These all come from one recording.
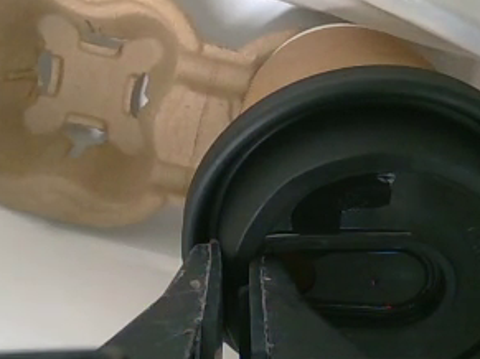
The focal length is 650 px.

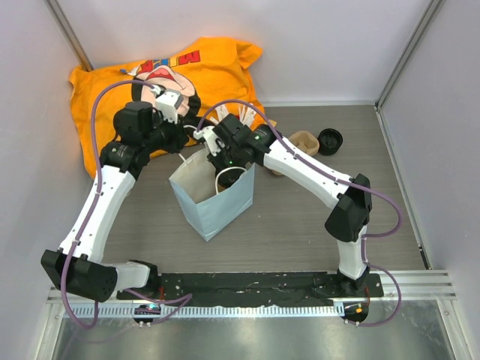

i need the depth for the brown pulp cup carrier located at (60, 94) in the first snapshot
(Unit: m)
0.301 metres

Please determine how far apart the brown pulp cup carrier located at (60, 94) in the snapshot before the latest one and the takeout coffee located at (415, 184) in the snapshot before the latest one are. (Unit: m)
0.210 metres

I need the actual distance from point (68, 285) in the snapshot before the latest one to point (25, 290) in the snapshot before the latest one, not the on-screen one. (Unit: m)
0.019 metres

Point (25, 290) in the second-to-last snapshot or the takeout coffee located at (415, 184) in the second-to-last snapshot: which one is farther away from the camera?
point (25, 290) in the second-to-last snapshot

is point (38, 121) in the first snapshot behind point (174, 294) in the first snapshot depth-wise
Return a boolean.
true

